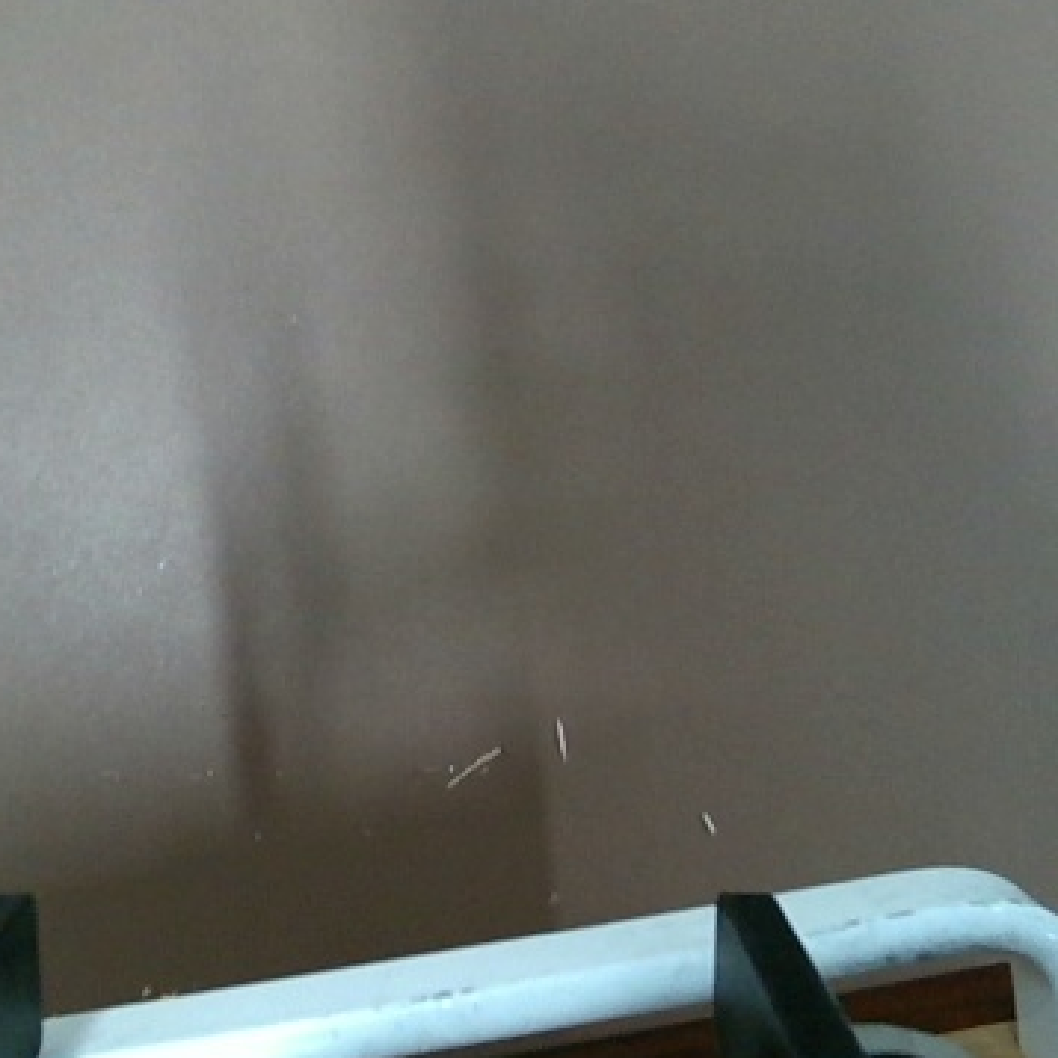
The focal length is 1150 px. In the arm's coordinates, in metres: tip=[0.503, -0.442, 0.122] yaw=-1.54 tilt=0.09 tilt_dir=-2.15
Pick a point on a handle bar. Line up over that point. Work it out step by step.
Handle bar: at (502, 985)
Where the gripper would land: (378, 927)
Gap right in the picture ≈ 0.017 m
Gap up in the picture ≈ -0.002 m
Picture right, in the arm's axes = (cos(yaw), sin(yaw)) = (cos(-1.54), sin(-1.54)) = (0.031, -1.000)
Picture up, in the arm's axes = (-sin(yaw), cos(yaw)) = (1.000, 0.031)
Move = gap right × picture right + gap up × picture up = 0.017 × (0.031, -1.000) + (-0.002) × (1.000, 0.031) = (-0.001, -0.017) m
Target = tip + move = (0.503, -0.442) + (-0.001, -0.017) = (0.502, -0.459) m
Distance to move = √((-0.001)² + (-0.017)²) = 0.017 m
Lined up to begin with (within 0.02 m)? 0.017 < 0.02, so yes
